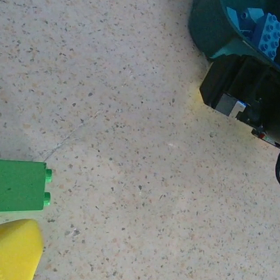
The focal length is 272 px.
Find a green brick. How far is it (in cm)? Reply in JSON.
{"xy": [9, 185], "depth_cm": 16.5}
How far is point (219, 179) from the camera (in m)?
0.316
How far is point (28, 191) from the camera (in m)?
0.170
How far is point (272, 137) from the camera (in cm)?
26.7
